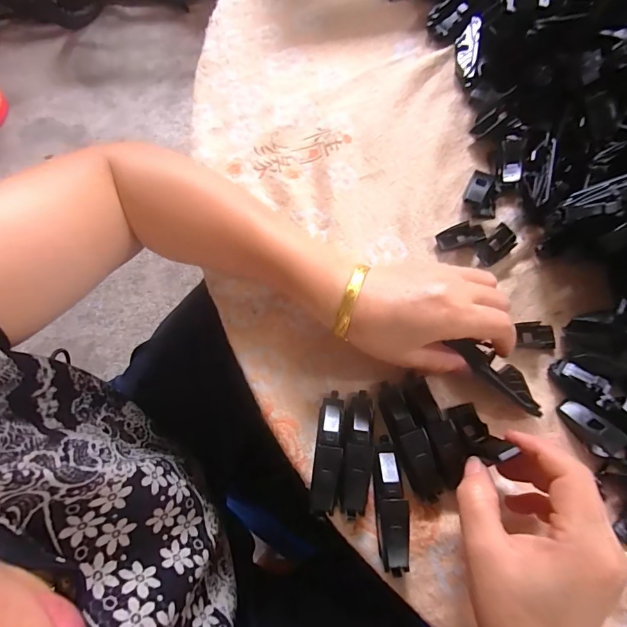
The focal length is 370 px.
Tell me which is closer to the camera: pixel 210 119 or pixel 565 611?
pixel 565 611

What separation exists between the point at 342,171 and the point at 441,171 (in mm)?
89

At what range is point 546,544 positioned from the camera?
18.4 centimetres

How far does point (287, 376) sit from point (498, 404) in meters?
0.155

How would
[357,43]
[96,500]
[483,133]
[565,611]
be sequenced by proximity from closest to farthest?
[565,611]
[96,500]
[483,133]
[357,43]

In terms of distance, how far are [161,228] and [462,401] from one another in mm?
256

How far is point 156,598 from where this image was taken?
24.6 cm

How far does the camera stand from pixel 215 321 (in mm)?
441

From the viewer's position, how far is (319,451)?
0.247 meters

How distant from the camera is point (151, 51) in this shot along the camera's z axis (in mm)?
1449

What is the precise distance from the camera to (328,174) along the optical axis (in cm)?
33.5

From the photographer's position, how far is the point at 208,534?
312 mm

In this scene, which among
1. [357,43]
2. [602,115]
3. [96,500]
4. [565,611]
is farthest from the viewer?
[357,43]

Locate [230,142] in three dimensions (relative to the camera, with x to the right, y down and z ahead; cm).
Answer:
(-7.8, -16.0, 35.4)

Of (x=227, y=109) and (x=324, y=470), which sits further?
(x=227, y=109)

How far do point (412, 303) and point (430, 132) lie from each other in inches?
8.17

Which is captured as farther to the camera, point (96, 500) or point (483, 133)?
point (483, 133)

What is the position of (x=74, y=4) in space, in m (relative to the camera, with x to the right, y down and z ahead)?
(-0.899, -1.161, 1.423)

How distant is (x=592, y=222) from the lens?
0.890ft

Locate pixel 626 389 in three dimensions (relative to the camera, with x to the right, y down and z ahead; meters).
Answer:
(0.220, 0.054, 0.263)

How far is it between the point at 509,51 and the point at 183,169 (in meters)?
0.301

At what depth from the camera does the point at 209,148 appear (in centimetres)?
35.2

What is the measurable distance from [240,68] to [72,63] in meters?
1.457
